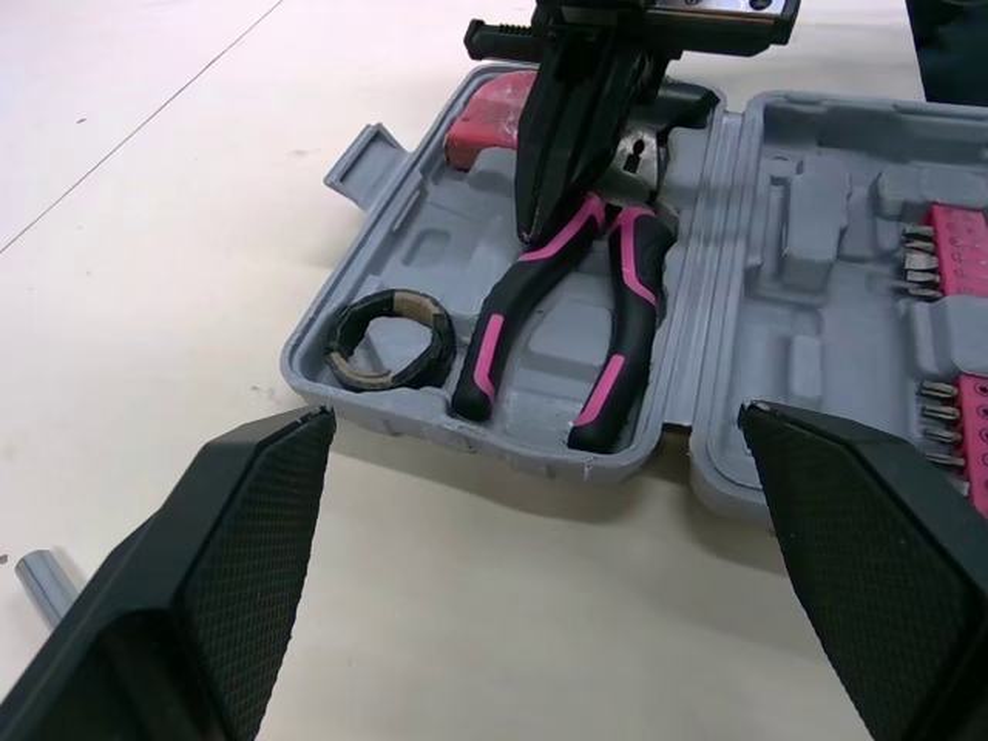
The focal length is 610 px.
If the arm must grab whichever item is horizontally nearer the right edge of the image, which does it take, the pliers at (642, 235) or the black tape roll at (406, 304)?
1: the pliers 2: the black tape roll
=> 1
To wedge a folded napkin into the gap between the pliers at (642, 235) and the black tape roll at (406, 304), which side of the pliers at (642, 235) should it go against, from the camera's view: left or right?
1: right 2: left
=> 2
